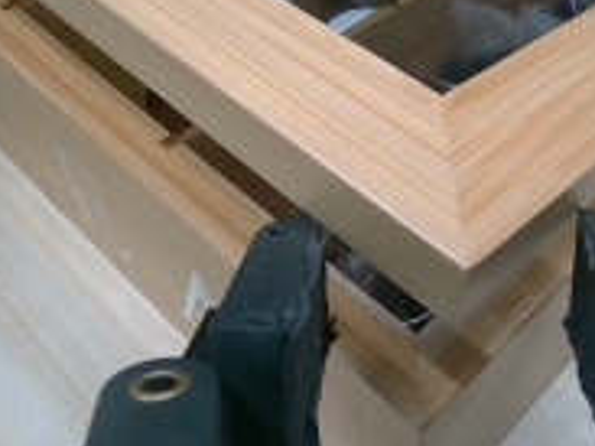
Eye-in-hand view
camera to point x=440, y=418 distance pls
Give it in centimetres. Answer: ~11.8cm
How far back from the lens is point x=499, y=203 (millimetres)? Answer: ~87mm
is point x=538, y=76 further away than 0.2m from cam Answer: no
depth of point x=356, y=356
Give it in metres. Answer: ~0.114m
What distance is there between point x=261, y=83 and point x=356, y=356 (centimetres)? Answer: ~4.6cm
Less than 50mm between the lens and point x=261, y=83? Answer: no
